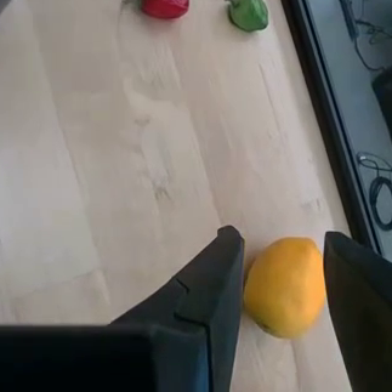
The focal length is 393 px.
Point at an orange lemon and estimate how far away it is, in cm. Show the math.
Pixel: (283, 285)
Edge pixels: (284, 237), (284, 337)
Apparent size = 337 - 237 = 100 px
Actual size ≈ 6.9 cm
Distance from the camera = focal length · actual size / apparent size = 393 · 6.9 / 100 = 27.1 cm
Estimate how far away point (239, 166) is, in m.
0.316
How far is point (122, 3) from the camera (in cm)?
27.6
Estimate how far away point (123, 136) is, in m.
0.253
